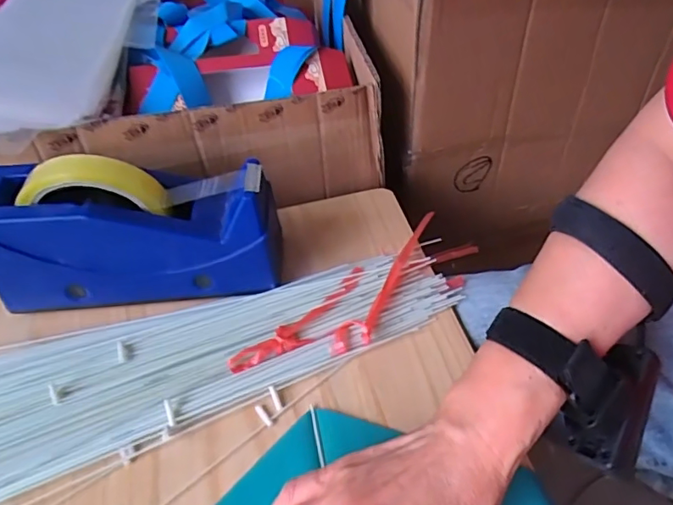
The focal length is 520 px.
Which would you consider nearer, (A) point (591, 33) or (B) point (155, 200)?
(B) point (155, 200)

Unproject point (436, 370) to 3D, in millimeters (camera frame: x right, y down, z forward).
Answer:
(76, 85, 393)

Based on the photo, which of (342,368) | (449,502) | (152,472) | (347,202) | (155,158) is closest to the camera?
(449,502)

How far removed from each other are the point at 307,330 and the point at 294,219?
12.8cm

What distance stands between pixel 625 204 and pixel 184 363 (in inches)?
12.21

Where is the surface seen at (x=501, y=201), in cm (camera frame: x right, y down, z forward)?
(20.6, -6.5, 62.9)

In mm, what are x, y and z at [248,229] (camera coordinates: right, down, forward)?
(-62, -19, 390)

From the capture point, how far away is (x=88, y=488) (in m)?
0.355

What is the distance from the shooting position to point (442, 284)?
0.433 metres

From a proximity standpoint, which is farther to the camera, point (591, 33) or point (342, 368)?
point (591, 33)

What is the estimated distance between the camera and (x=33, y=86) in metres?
0.451

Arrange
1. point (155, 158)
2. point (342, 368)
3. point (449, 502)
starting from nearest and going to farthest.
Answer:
point (449, 502) → point (342, 368) → point (155, 158)

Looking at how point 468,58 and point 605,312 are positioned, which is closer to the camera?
point 605,312

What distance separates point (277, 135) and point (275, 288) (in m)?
0.136

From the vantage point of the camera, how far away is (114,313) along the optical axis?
0.442m

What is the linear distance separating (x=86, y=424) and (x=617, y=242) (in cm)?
34.4

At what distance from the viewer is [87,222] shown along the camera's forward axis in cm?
37.5

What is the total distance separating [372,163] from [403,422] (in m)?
0.247

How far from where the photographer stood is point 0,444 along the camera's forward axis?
37.0cm

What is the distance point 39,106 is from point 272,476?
33.7 cm

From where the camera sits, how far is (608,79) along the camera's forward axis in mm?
524

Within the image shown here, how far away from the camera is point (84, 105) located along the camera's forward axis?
45.3 centimetres

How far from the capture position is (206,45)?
1.726 feet
